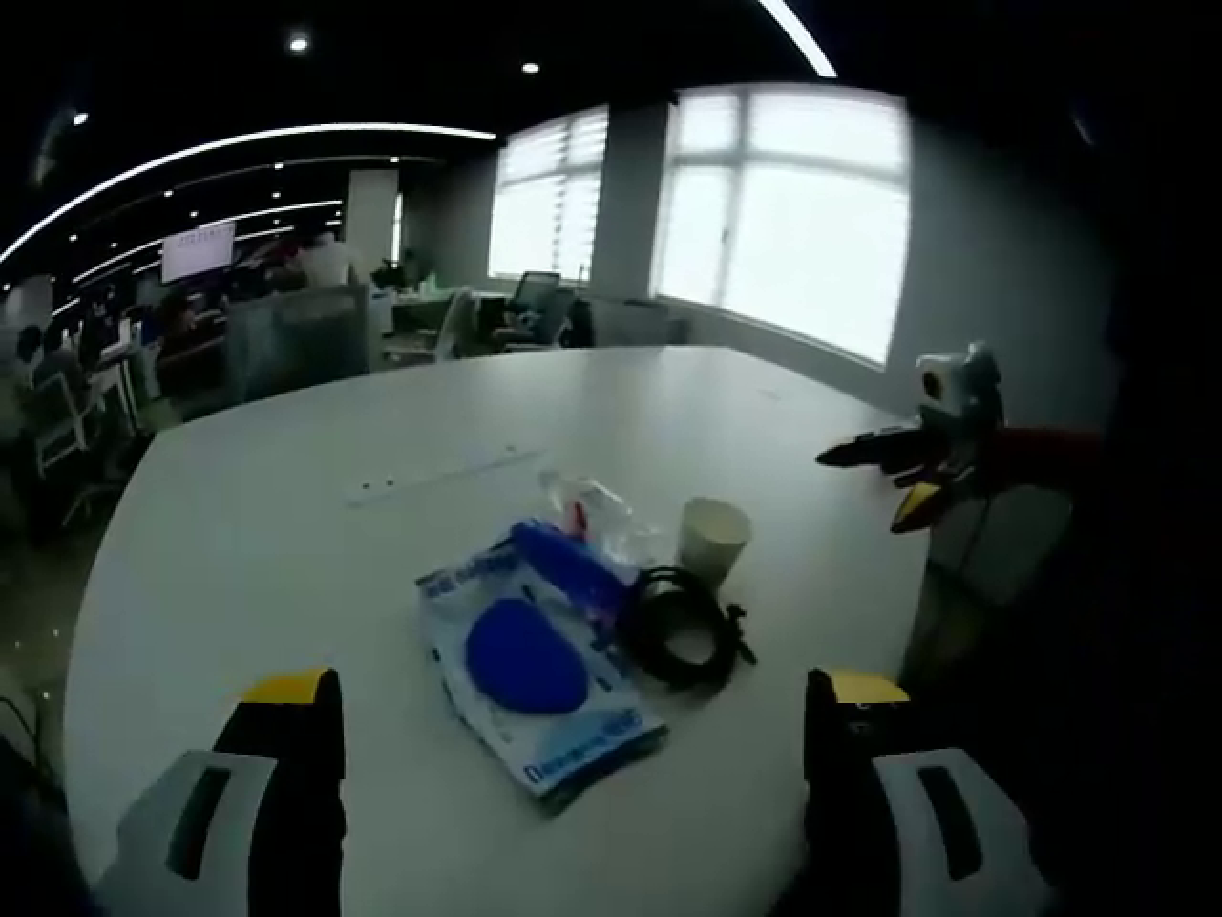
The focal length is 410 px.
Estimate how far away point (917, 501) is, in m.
0.206
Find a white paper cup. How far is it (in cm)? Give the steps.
Location: (715, 533)
Edges: (681, 522), (737, 556)
Apparent span = √((737 − 681)² + (556 − 522)²) = 66 px
Real span ≈ 6.2 cm
Depth = focal length × real span / apparent span = 410 × 6.2 / 66 = 38.5 cm
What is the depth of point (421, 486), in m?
0.476
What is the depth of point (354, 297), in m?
0.899
